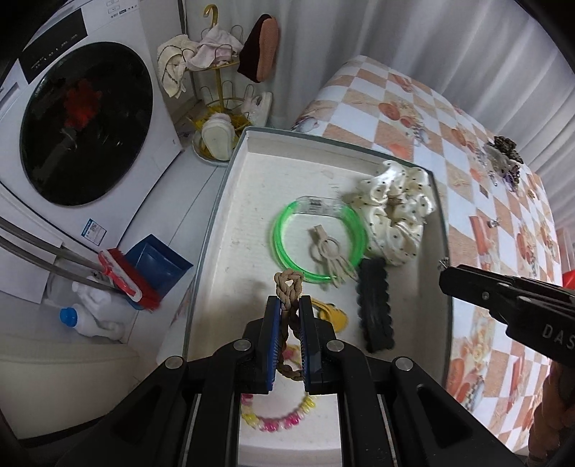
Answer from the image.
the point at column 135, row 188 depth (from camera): 27 inches
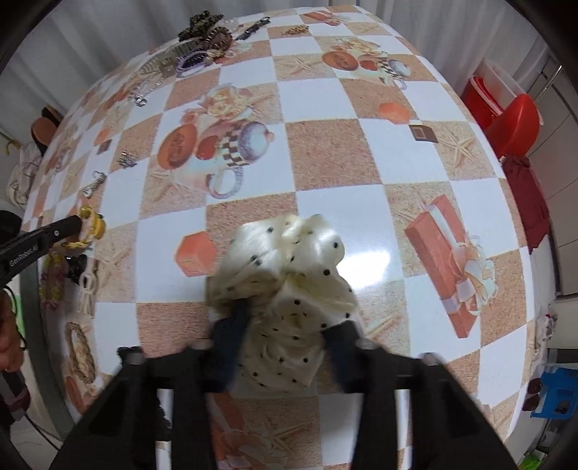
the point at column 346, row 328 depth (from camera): 4 inches
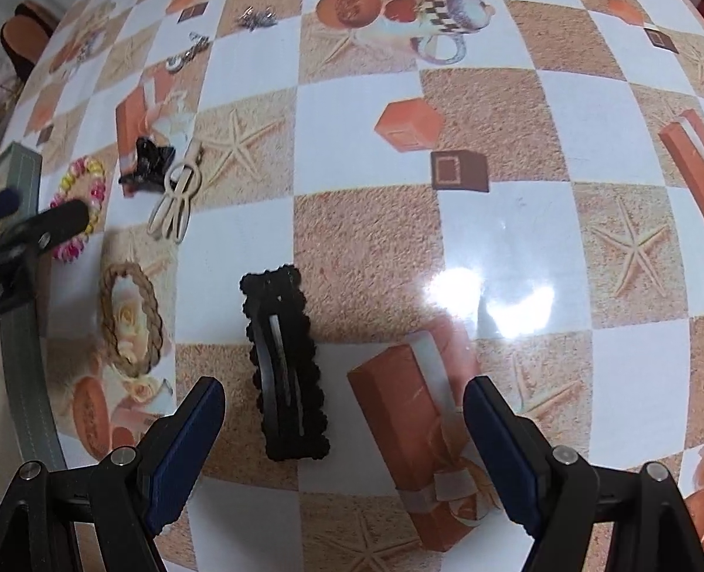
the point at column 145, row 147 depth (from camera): 6 inches
